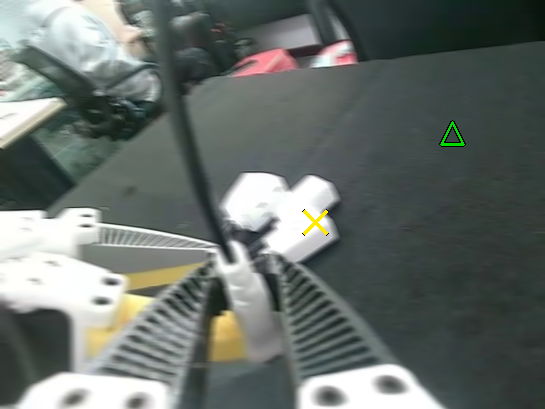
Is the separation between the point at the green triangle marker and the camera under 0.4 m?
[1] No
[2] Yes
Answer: 2
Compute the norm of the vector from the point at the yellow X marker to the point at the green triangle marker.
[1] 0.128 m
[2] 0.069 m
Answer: 1
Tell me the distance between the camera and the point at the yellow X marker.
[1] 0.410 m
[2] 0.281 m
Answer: 2
